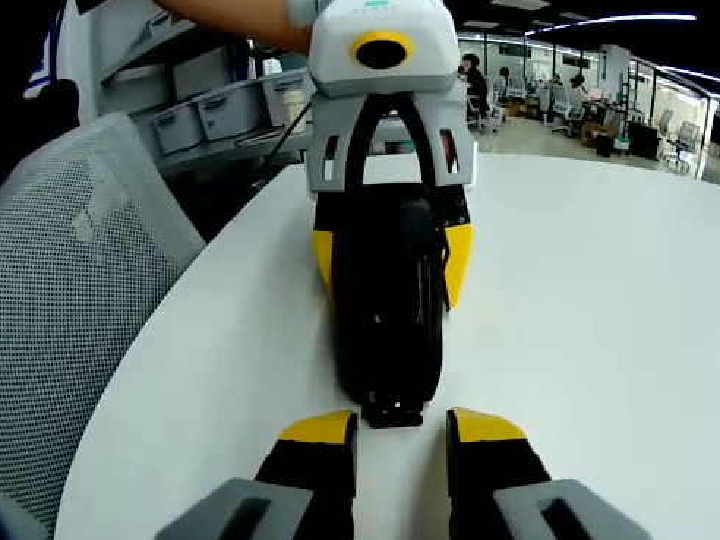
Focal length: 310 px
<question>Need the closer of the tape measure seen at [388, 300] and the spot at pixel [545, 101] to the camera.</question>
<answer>It looks like the tape measure seen at [388, 300] is nearer.</answer>
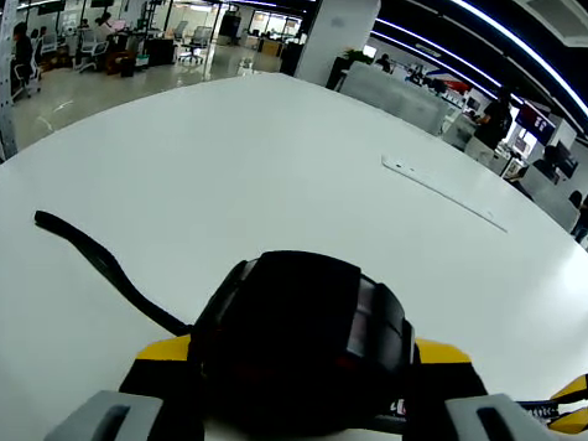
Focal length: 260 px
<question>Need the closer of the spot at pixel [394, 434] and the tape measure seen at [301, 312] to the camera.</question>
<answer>It looks like the tape measure seen at [301, 312] is nearer.</answer>
